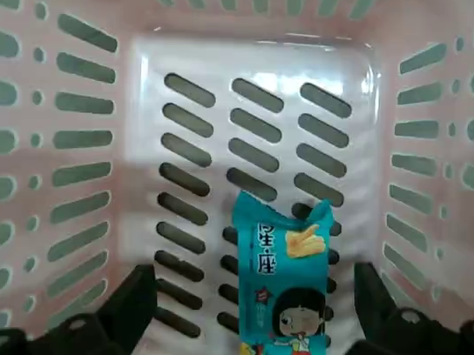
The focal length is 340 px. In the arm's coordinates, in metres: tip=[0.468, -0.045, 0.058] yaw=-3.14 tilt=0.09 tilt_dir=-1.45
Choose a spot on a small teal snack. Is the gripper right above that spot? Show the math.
Small teal snack: pixel (283, 277)
Spot straight below the gripper: (259, 254)
Gap right in the picture ≈ 0.012 m
Gap up in the picture ≈ -0.012 m
Picture right, in the arm's axes = (cos(yaw), sin(yaw)) = (cos(-3.14), sin(-3.14)) = (-1.000, -0.002)
Picture up, in the arm's axes = (-sin(yaw), cos(yaw)) = (0.002, -1.000)
Move = gap right × picture right + gap up × picture up = 0.012 × (-1.000, -0.002) + (-0.012) × (0.002, -1.000) = (-0.012, 0.012) m
Goal = tip + move = (0.468, -0.045) + (-0.012, 0.012) = (0.456, -0.033) m
Length of the move = √((-0.012)² + 0.012²) = 0.017 m
Lined up (within 0.02 m)? 0.017 < 0.02, so yes
